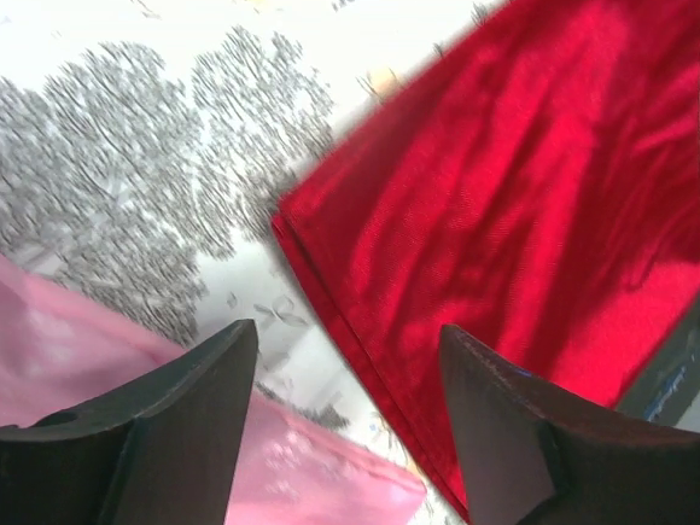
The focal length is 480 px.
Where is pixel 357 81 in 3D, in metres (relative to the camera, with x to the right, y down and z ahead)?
(0.003, -0.061, 0.161)

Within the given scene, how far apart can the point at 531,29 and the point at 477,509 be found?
0.596 ft

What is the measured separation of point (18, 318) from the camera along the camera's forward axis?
0.351 ft

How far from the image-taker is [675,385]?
14.80 inches

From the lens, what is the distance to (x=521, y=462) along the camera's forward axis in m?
0.078

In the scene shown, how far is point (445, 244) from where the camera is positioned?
199mm

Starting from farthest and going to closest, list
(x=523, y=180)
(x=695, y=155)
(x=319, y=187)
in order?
1. (x=695, y=155)
2. (x=523, y=180)
3. (x=319, y=187)

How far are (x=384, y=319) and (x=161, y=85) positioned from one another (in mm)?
114

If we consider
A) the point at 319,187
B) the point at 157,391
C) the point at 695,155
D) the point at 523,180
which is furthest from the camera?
the point at 695,155

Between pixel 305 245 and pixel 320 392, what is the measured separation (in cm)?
6.2

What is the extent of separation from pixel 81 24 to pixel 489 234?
6.54 inches

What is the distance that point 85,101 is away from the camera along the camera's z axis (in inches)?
4.80

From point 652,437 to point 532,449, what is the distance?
0.018m

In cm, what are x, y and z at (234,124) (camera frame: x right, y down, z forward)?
(-3.5, -4.1, 14.3)

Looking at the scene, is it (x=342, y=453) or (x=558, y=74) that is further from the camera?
(x=558, y=74)

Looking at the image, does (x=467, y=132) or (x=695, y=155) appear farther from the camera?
(x=695, y=155)

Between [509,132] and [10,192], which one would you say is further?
[509,132]

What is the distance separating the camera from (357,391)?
7.73 inches

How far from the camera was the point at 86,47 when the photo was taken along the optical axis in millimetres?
119

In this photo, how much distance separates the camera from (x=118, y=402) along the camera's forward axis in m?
0.081

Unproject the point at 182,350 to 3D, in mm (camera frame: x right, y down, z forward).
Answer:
(-51, 27, 143)

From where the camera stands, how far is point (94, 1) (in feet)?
0.387

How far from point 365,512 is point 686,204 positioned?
0.878 feet
